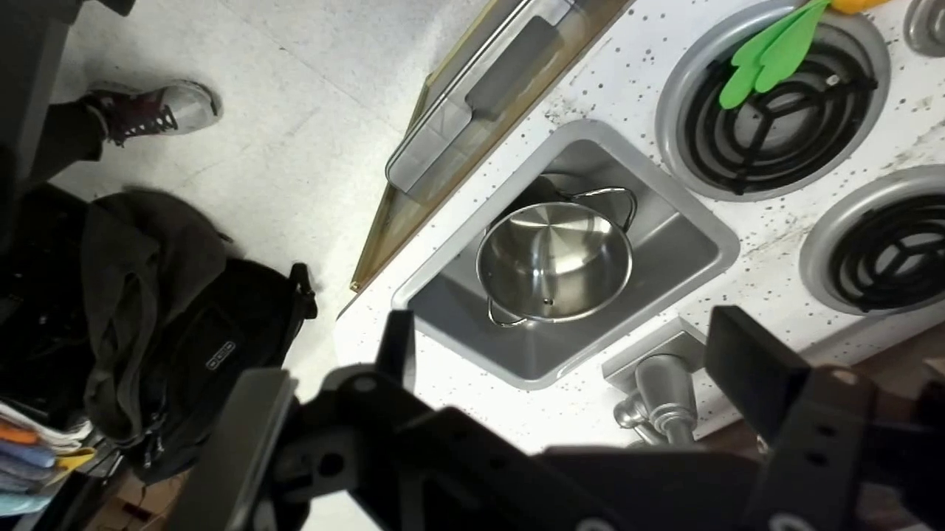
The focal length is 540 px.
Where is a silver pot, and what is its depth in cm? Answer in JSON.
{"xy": [554, 262], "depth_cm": 52.6}
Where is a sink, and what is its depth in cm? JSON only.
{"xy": [665, 254], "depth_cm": 48.2}
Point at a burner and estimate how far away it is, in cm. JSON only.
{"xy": [776, 125], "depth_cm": 35.9}
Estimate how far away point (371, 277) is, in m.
0.487
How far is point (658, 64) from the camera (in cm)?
34.4
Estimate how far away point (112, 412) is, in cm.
102.7
